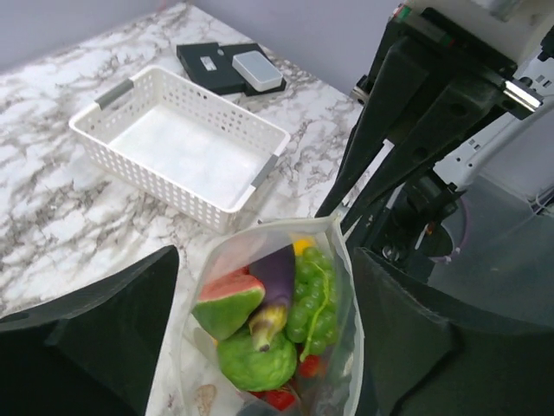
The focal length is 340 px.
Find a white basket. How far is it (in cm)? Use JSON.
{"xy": [195, 151], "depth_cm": 63.4}
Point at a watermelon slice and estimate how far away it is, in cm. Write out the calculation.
Position in the image: (229, 298)
Endpoints: (206, 285), (247, 318)
Size in pixels = sqrt((247 - 206)^2 + (318 - 285)^2) = 53 px
True size: about 4.2 cm
Depth = focal length * true size / size in pixels = 340 * 4.2 / 53 = 26.9 cm
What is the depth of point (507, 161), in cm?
76.6
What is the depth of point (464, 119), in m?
0.156
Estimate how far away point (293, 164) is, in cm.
67.7
